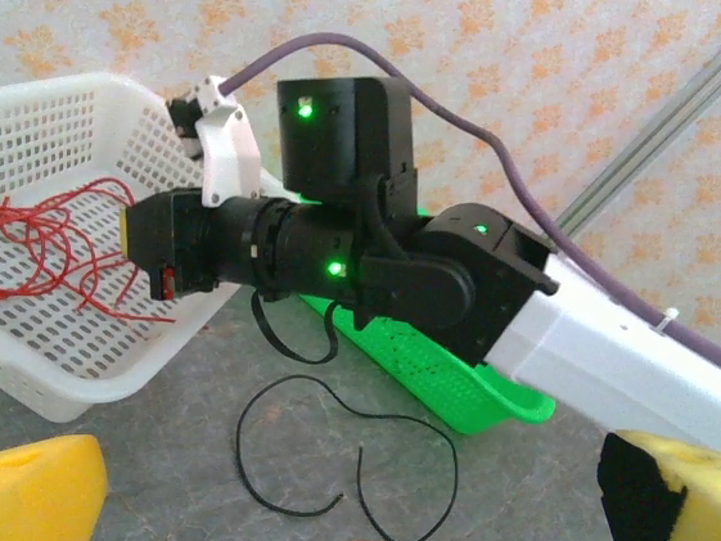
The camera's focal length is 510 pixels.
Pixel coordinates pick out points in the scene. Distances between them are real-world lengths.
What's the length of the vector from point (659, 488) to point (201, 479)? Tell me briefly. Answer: Straight line: 0.374m.
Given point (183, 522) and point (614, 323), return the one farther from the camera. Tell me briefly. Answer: Point (183, 522) is more distant.
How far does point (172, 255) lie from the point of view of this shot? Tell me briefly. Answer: I'd estimate 0.294m.
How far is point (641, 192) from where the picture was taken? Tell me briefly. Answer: 0.870m from the camera.
